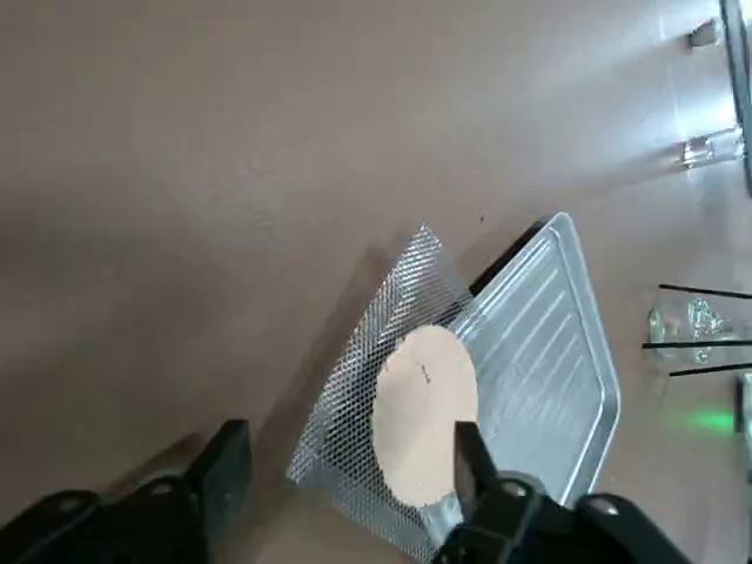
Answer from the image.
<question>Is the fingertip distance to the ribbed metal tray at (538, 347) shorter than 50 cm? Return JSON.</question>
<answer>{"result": true}</answer>
